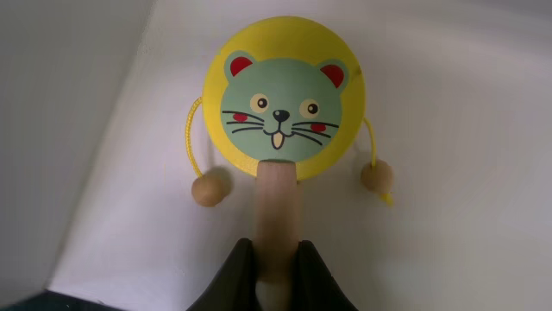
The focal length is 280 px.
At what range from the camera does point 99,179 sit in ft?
0.361

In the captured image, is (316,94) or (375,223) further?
(375,223)

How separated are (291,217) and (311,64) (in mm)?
46

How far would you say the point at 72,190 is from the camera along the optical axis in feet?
0.338

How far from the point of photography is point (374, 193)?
0.112 meters

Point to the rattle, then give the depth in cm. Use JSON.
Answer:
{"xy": [285, 98], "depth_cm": 8.3}

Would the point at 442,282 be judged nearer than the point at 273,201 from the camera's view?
No

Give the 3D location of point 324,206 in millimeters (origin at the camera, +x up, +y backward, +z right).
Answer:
(-19, -111, 20)

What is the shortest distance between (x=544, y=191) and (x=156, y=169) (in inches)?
6.10

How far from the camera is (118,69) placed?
0.113 meters

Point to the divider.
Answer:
(70, 130)

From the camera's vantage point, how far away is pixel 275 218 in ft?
0.276

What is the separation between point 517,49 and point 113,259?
185 millimetres

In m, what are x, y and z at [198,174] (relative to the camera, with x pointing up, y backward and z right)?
(-0.006, -0.109, -0.029)

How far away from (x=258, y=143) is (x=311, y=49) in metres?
0.032

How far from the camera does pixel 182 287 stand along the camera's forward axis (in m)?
0.105

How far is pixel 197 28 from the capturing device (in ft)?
0.389

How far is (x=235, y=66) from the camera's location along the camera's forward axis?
0.281 ft

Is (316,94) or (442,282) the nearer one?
(316,94)

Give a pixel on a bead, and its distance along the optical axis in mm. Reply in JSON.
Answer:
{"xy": [210, 190], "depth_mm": 103}
